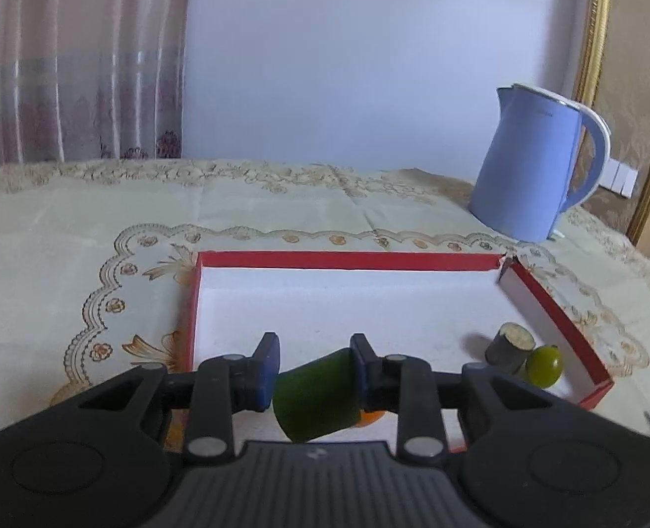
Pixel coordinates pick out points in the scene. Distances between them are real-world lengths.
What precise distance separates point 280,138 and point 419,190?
68.7 cm

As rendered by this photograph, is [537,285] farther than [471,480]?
Yes

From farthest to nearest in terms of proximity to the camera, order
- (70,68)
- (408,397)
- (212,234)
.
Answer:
(70,68), (212,234), (408,397)

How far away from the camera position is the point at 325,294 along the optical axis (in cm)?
31.8

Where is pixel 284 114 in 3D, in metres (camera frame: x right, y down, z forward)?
(-0.128, -0.478, 1.113)

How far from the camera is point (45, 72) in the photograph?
0.584m

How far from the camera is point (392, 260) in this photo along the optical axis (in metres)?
0.335

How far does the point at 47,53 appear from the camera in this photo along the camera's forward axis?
0.561 metres

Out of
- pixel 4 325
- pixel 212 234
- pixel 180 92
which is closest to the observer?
pixel 4 325

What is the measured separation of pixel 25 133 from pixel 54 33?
0.833 ft

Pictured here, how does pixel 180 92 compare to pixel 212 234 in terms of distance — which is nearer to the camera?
pixel 212 234

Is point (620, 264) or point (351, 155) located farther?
point (351, 155)

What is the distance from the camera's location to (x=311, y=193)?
0.511 metres

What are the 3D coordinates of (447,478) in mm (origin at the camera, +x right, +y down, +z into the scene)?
(21, 36, 53)

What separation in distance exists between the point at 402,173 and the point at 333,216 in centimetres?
27.9

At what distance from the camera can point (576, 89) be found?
759mm

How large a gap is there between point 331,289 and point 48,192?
405mm

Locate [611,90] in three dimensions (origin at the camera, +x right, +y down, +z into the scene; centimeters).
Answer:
(81.7, -47.8, 72.1)

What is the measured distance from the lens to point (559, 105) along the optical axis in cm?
41.6

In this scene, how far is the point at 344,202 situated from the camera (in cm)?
50.8

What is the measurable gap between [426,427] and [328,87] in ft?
3.729

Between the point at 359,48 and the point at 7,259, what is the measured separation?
3.398 feet

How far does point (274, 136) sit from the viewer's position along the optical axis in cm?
115.3
